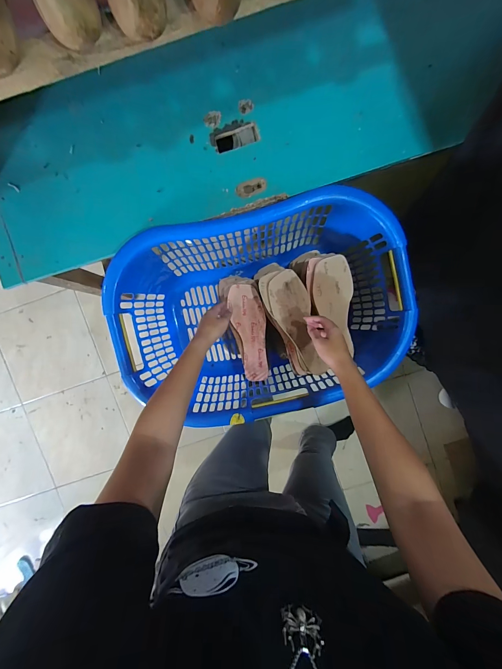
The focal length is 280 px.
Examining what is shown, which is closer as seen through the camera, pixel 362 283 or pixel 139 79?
pixel 139 79

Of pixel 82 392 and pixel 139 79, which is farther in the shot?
pixel 82 392

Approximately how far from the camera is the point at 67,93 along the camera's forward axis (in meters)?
0.541

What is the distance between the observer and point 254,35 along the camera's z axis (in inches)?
20.97

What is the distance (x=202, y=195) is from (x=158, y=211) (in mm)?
94

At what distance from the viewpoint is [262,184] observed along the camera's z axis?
55.4 cm

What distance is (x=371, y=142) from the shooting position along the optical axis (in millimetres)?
537

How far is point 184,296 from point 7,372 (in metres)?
0.997

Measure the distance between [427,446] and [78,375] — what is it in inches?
58.99

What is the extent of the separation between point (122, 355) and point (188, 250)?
266 mm

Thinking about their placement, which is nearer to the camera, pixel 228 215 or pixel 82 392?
pixel 228 215

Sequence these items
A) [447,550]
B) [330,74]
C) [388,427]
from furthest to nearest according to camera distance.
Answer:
[330,74], [388,427], [447,550]

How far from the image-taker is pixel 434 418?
46.12 inches

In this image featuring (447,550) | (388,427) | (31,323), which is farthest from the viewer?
(31,323)

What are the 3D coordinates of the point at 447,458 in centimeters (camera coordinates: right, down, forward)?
(81.8, 51.6, 117.9)

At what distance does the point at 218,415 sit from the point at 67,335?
954mm

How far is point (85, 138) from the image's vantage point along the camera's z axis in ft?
1.820

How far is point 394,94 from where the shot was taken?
521mm

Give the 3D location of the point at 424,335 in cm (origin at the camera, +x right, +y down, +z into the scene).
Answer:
(67.7, 0.4, 110.4)

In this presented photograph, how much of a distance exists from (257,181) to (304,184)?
0.302 feet

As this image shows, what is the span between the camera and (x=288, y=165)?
21.59 inches

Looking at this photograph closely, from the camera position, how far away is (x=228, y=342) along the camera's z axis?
78.4 centimetres

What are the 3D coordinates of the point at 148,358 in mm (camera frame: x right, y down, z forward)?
(-233, 54, 640)
